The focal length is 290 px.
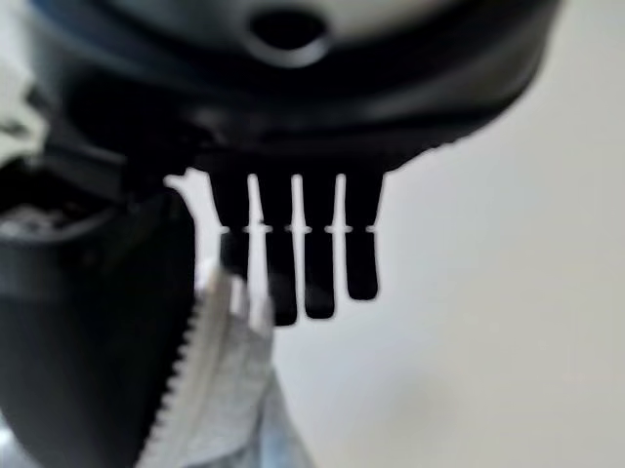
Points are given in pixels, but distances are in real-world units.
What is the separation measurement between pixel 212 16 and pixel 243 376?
9.3cm

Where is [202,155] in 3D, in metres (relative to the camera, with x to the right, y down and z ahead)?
(-0.028, -0.023, 0.076)

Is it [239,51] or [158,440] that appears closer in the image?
[239,51]

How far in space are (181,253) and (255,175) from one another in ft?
0.121

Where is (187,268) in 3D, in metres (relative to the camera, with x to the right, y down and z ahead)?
(-0.031, 0.006, 0.074)

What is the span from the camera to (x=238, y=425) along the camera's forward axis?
0.327ft

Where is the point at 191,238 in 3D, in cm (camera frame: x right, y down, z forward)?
(-3.0, -0.1, 7.4)

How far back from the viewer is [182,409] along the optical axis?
81mm

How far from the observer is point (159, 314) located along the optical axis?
6.9 centimetres

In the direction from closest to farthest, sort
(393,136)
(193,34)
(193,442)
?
(193,34)
(393,136)
(193,442)

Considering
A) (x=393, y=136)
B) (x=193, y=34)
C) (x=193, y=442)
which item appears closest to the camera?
(x=193, y=34)

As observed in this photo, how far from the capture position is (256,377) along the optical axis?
0.325 feet

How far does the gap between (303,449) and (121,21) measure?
5.83 inches

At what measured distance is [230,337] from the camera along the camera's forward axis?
9.1 centimetres

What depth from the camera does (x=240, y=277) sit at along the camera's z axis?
9.9 cm

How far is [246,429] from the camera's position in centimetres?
10.3

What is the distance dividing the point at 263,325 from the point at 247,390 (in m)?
0.022

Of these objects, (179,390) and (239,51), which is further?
(179,390)

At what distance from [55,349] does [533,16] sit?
0.104 meters

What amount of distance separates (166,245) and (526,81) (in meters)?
0.088

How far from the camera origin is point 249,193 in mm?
101

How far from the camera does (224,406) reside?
93 millimetres
